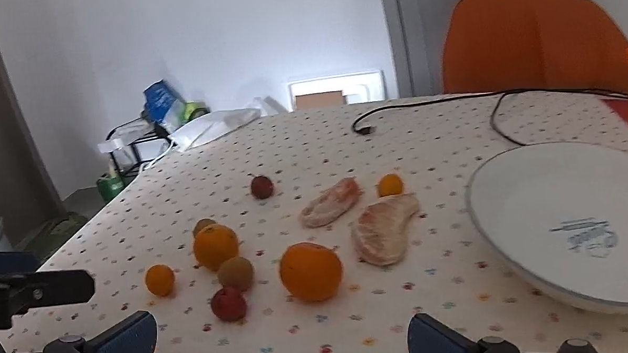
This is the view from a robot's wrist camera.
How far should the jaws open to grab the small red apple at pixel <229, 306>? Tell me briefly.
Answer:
2.4 centimetres or so.
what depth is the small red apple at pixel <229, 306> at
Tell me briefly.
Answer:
It's about 26.2 centimetres away.
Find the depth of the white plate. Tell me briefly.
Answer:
Approximately 23.4 centimetres.
